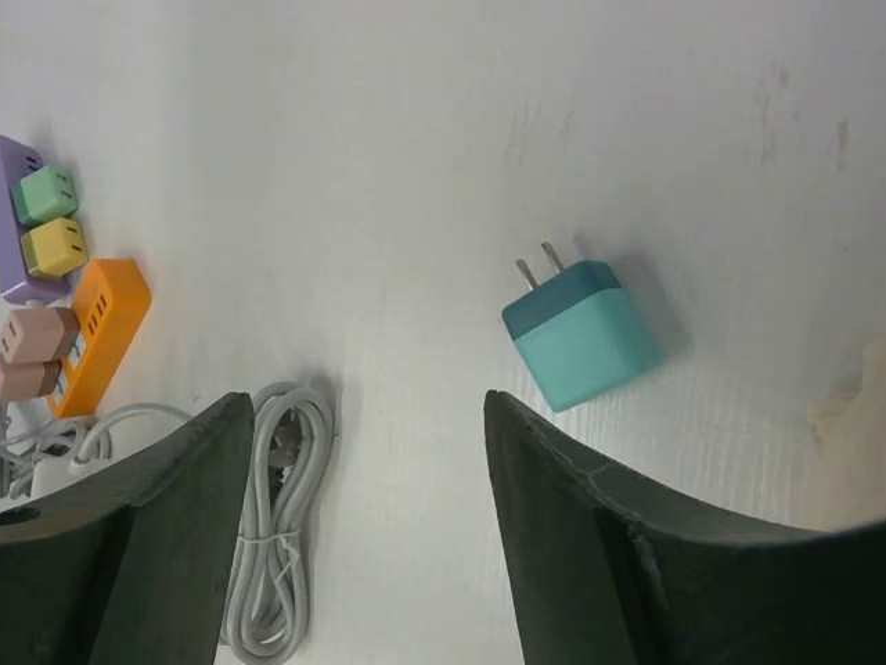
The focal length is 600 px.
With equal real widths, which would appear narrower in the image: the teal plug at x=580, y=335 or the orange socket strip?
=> the orange socket strip
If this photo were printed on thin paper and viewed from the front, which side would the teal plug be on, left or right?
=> right
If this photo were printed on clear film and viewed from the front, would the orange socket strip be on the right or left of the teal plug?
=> left
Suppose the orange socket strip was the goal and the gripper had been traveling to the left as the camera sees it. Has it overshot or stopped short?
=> stopped short
